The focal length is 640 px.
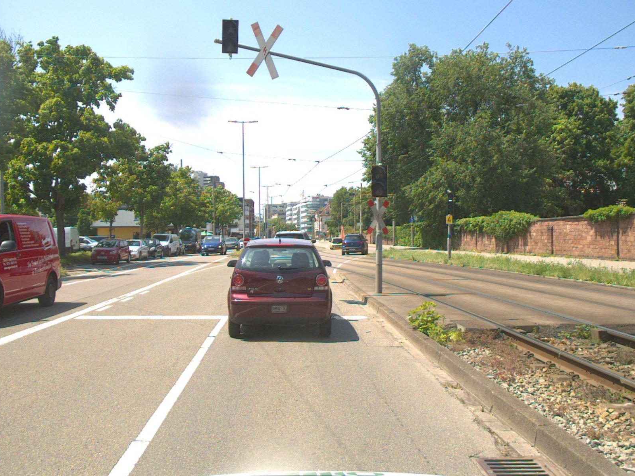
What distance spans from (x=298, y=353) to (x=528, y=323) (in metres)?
3.98

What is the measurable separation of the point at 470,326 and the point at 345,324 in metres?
2.45

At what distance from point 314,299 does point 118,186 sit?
42233mm

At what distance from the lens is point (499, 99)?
182 feet

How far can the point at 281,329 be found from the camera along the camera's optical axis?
9.29 meters

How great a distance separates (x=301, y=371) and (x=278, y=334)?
8.25 ft

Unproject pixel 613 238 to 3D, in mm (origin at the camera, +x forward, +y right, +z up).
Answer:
(28658, 13061, 0)

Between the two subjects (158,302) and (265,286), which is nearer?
(265,286)

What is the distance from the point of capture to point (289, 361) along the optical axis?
7868 millimetres

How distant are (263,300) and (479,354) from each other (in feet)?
9.97

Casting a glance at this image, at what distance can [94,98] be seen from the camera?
40.8m

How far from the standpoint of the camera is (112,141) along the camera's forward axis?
3615cm

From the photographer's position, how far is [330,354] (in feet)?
27.9

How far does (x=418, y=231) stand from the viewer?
6850cm

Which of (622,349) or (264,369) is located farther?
(622,349)

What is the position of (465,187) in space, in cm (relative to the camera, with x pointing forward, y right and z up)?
(5357, 1229, 401)

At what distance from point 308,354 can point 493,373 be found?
2.43 meters

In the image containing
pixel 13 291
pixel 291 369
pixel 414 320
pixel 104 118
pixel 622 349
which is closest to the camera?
pixel 291 369

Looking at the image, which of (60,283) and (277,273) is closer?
(277,273)

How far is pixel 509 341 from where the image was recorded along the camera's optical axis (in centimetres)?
885

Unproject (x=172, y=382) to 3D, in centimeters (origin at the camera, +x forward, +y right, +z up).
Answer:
(673, -154, -146)

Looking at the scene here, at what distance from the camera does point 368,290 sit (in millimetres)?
16653

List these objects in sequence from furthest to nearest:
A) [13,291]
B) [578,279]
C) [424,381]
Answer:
[578,279] > [13,291] > [424,381]
